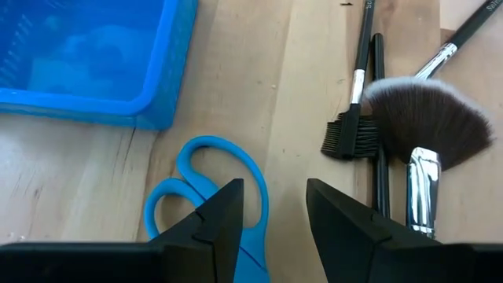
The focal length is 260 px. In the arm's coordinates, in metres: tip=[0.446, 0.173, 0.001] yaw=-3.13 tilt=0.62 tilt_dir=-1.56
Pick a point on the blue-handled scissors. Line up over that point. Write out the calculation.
Blue-handled scissors: at (196, 189)
Spot straight below the gripper: (274, 191)
Error right in the picture ~ -0.036 m
Error up in the picture ~ 0.000 m
Picture right, in the arm's axes = (cos(yaw), sin(yaw)) = (cos(-3.13), sin(-3.13)) = (-1.000, -0.012)
Picture up, in the arm's axes = (-sin(yaw), cos(yaw)) = (0.012, -1.000)
Move = error right * picture right + error up * picture up = -0.036 * (-1.000, -0.012) + 0.000 * (0.012, -1.000) = (0.036, 0.000) m
Goal = tip + move = (0.446, 0.173) + (0.036, 0.000) = (0.482, 0.173) m
Length of the move = sqrt(0.036**2 + 0.000**2) = 0.036 m
Lined up already (within 0.02 m)? 0.036 >= 0.02, so no
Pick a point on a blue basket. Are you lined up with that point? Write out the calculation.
Blue basket: at (93, 52)
Spot straight below the gripper: (274, 191)
Error right in the picture ~ -0.098 m
Error up in the picture ~ 0.074 m
Picture right, in the arm's axes = (cos(yaw), sin(yaw)) = (cos(-3.13), sin(-3.13)) = (-1.000, -0.012)
Picture up, in the arm's axes = (-sin(yaw), cos(yaw)) = (0.012, -1.000)
Move = error right * picture right + error up * picture up = -0.098 * (-1.000, -0.012) + 0.074 * (0.012, -1.000) = (0.099, -0.073) m
Goal = tip + move = (0.446, 0.173) + (0.099, -0.073) = (0.545, 0.100) m
Length of the move = sqrt(0.099**2 + (-0.073)**2) = 0.123 m
Lined up (within 0.02 m)? 0.123 >= 0.02, so no
